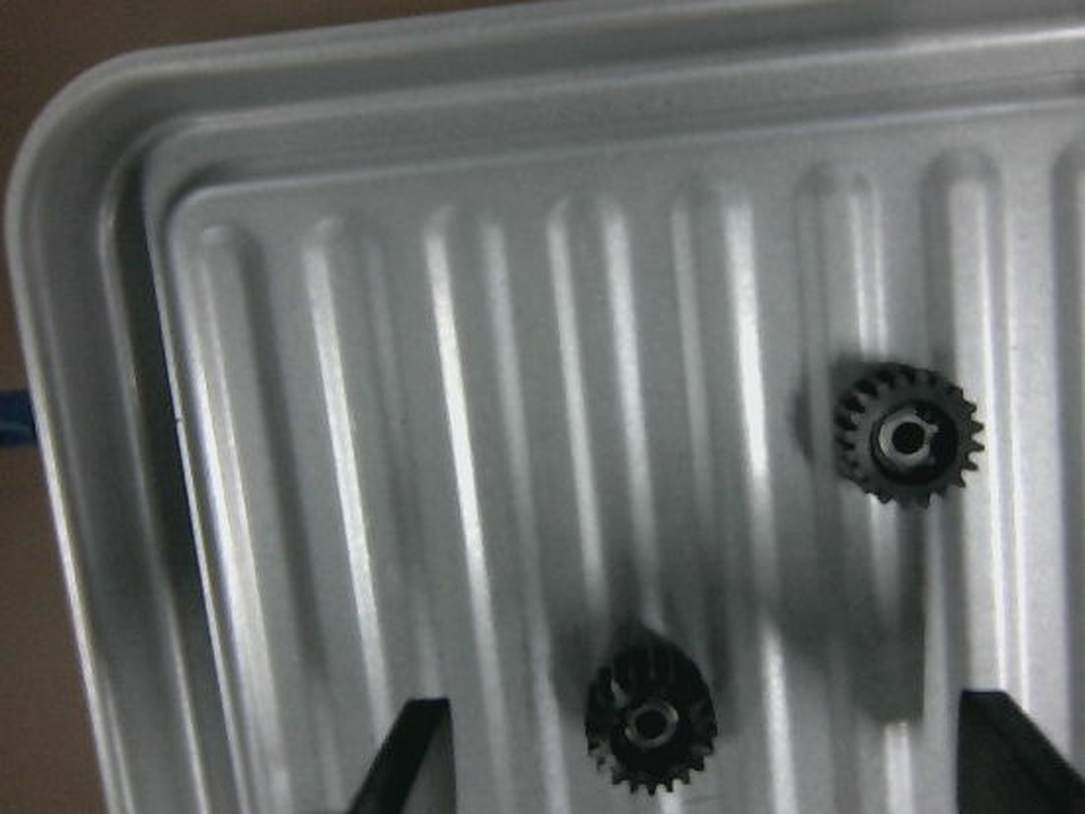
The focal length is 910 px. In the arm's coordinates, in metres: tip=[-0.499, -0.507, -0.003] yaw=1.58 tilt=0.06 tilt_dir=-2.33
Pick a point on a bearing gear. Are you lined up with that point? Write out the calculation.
Bearing gear: at (907, 427)
Going straight down, the gripper lands at: (701, 724)
Error right in the image ≈ 0.032 m
Error up in the image ≈ 0.054 m
Image right, in the arm's axes = (cos(yaw), sin(yaw)) = (cos(1.58), sin(1.58)) = (-0.009, 1.000)
Image up, in the arm's axes = (-sin(yaw), cos(yaw)) = (-1.000, -0.009)
Move = error right × image right + error up × image up = 0.032 × (-0.009, 1.000) + 0.054 × (-1.000, -0.009) = (-0.054, 0.032) m
Goal = tip + move = (-0.499, -0.507) + (-0.054, 0.032) = (-0.553, -0.475) m
Length of the move = √((-0.054)² + 0.032²) = 0.063 m
Lined up (within 0.02 m)? 0.063 ≥ 0.02, so no
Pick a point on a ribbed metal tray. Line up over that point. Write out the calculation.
Ribbed metal tray: at (447, 329)
Going straight down, the gripper lands at: (701, 724)
Error right in the image ≈ -0.041 m
Error up in the image ≈ 0.070 m
Image right, in the arm's axes = (cos(yaw), sin(yaw)) = (cos(1.58), sin(1.58)) = (-0.009, 1.000)
Image up, in the arm's axes = (-sin(yaw), cos(yaw)) = (-1.000, -0.009)
Move = error right × image right + error up × image up = -0.041 × (-0.009, 1.000) + 0.070 × (-1.000, -0.009) = (-0.070, -0.042) m
Goal = tip + move = (-0.499, -0.507) + (-0.070, -0.042) = (-0.569, -0.549) m
Length of the move = √((-0.070)² + (-0.042)²) = 0.082 m
Lined up already (within 0.02 m)? 0.082 ≥ 0.02, so no
